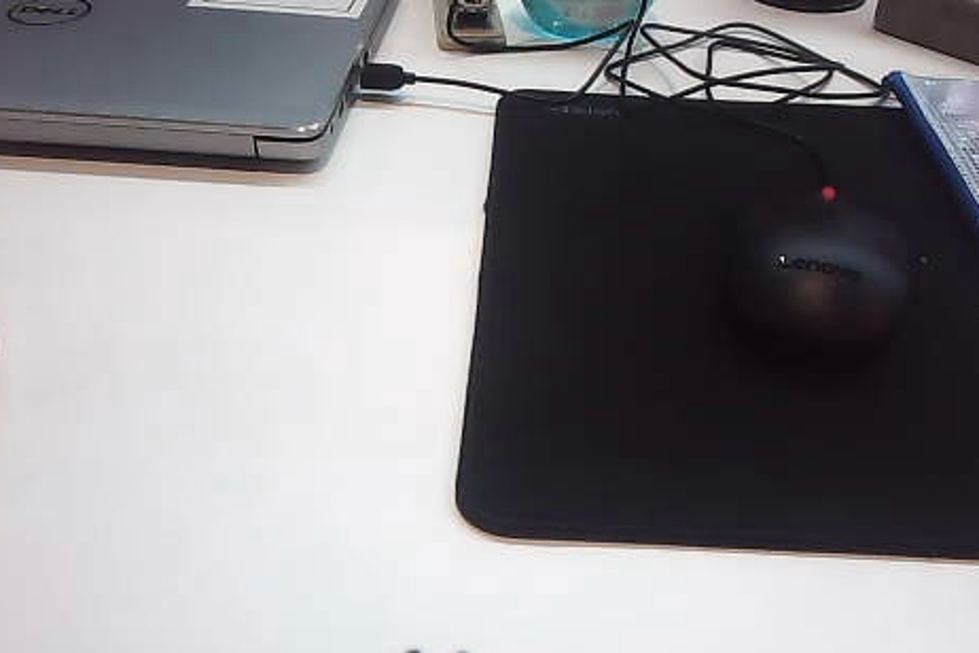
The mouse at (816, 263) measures 5.8 centimetres across.
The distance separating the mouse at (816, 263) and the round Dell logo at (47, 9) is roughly 41.0 centimetres.
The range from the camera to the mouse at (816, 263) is 31.9 centimetres.
